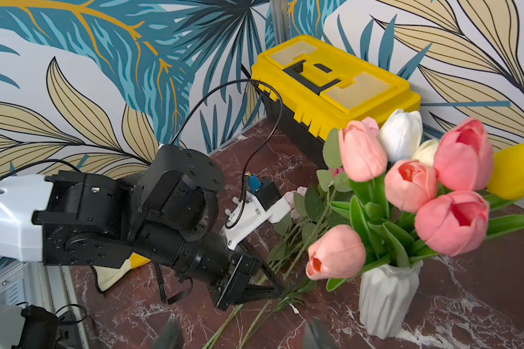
### With image rows numbered from the top starting at zero, is the row number of the white vase smaller than that of the pink bloom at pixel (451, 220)?
No.

### From the camera's view, to which side is the gripper displaced from the white vase, left or right?
Left.

### To make 'the white vase is ___ the camera than the pink bloom' false, which would you put in the blank, closer to or farther from?
Closer to.

### Would turning the camera to the left make the pink bloom drift toward the edge of the frame?
Yes.

